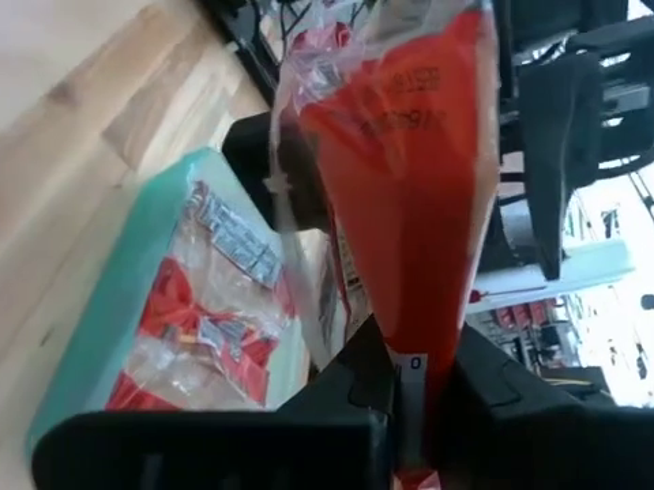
Estimate how far from the lens the surface at (15, 377) is. In centimeters, please. 27.0cm
What distance separates the bag at (398, 150) from the camera (centimeters)? 7.2cm
For this image, determine the depth of the tray at (127, 294). In centimeters, please. 30.3cm
